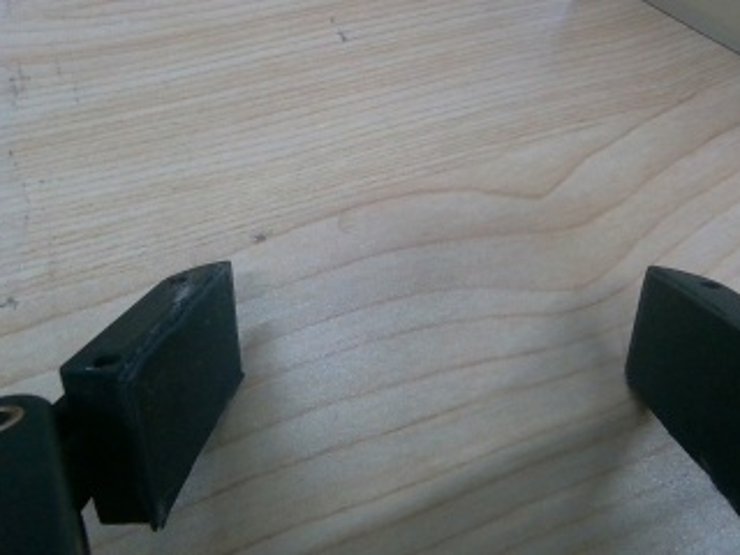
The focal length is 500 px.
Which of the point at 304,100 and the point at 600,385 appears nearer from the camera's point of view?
the point at 600,385

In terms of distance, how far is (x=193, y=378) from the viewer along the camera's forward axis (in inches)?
2.97

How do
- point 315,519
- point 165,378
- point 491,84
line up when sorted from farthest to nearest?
point 491,84 > point 315,519 > point 165,378

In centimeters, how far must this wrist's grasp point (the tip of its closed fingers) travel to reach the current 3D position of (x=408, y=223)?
2.1

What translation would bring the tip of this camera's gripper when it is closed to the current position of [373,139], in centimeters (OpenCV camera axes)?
(-1.3, -4.3, 1.6)

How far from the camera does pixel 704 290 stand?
0.251ft

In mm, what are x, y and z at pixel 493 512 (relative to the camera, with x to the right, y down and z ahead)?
(22, 43, 90)

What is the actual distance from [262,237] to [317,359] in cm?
3.3

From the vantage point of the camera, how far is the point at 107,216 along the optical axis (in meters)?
0.121

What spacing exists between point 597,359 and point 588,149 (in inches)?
2.20

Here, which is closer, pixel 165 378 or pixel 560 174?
pixel 165 378

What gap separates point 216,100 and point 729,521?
149 millimetres

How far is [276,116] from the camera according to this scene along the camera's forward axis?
0.133 m

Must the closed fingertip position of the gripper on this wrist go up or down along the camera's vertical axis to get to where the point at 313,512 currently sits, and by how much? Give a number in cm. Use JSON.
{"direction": "down", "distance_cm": 3.5}

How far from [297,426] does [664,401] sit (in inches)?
2.57

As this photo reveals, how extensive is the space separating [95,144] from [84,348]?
0.085 meters

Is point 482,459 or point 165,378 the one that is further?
point 482,459

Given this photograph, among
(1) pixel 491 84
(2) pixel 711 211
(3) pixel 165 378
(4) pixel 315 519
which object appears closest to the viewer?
(3) pixel 165 378

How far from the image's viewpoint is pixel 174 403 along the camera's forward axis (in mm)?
71

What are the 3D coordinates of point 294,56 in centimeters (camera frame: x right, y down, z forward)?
(-2.1, -6.3, 14.4)

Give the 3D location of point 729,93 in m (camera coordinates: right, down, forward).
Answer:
(0.098, -0.050, 0.133)

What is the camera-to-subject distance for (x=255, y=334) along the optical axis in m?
0.107

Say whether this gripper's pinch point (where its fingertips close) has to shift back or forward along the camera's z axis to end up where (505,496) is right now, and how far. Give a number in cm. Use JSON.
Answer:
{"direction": "back", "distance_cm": 2.2}

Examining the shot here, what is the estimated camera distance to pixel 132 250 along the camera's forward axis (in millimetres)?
117

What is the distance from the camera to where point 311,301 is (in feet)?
0.359

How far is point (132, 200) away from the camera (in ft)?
0.403

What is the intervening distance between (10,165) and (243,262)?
6.8 centimetres
